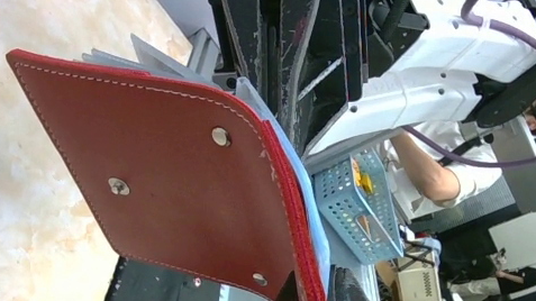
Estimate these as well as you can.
can u tell if the red cover at (208,218) is left or right of gripper -> Left.
